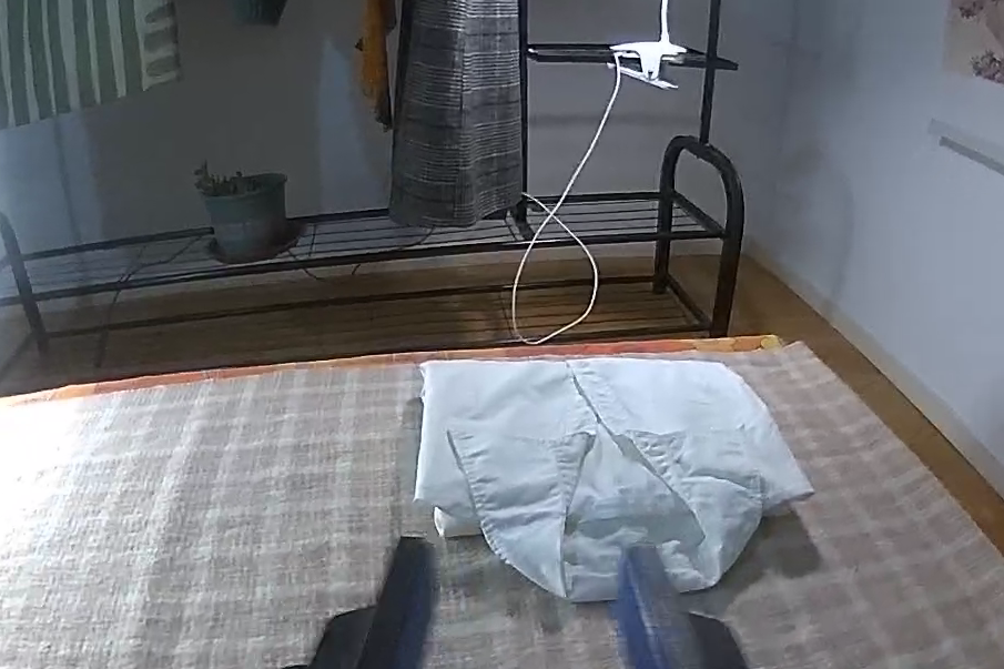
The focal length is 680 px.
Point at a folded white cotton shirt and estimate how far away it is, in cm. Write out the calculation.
Position in the image: (601, 452)
Endpoints: (415, 483), (806, 475)
Size in the image = √((806 - 415)² + (483 - 475)²) = 391 px
True size ≈ 27.4 cm
Distance from the camera = focal length × true size / size in the image = 680 × 27.4 / 391 = 47.7 cm
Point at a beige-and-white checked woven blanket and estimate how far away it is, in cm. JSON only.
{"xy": [124, 551], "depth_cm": 39.1}
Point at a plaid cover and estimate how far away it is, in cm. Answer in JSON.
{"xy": [69, 551], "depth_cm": 38.7}
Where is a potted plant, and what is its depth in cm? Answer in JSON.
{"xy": [246, 213], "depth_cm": 105.2}
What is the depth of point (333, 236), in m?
1.170
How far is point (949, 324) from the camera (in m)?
1.019
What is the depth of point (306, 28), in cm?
126.1
